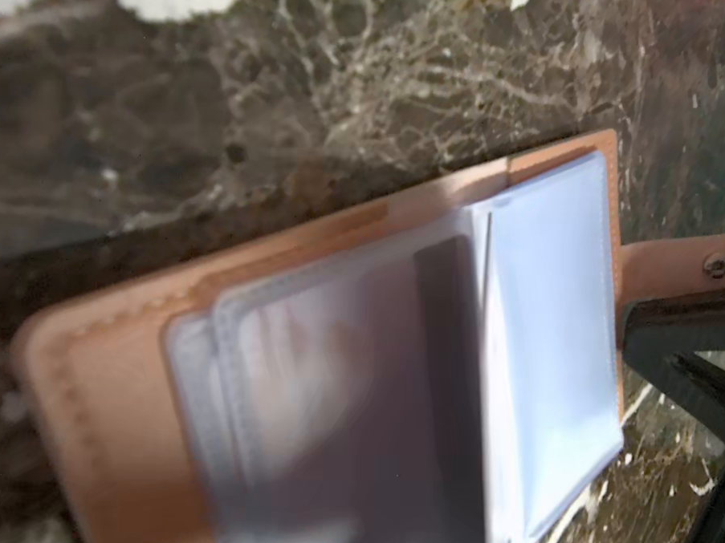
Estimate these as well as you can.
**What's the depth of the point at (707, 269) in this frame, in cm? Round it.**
17 centimeters

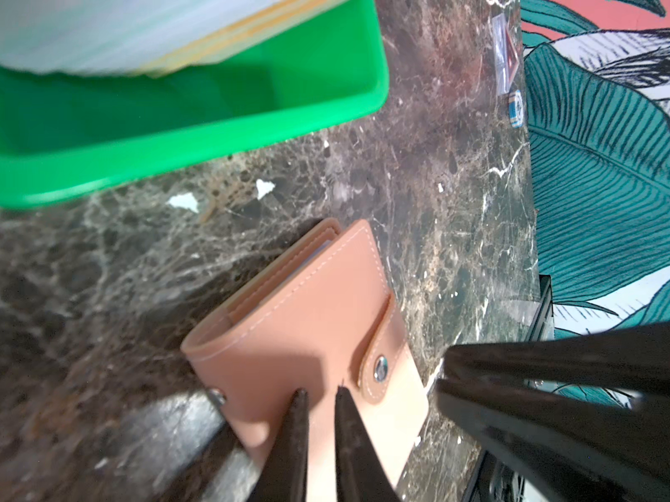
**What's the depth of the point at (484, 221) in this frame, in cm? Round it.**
28 centimeters

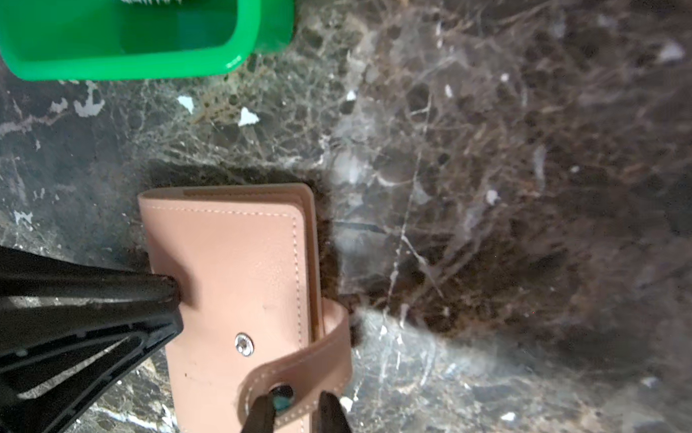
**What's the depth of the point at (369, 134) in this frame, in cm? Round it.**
11 centimeters

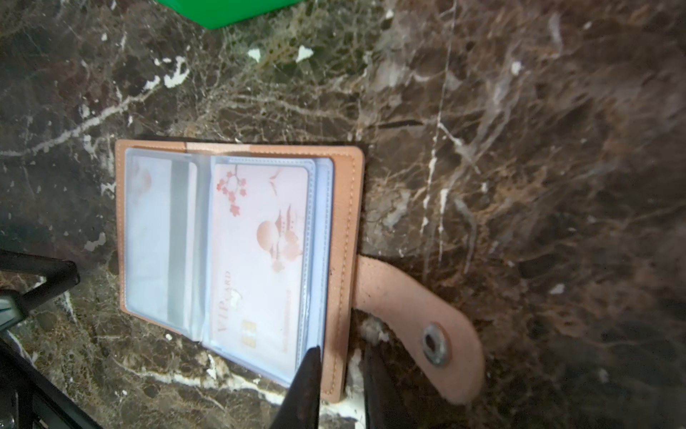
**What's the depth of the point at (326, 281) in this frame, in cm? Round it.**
10 centimeters

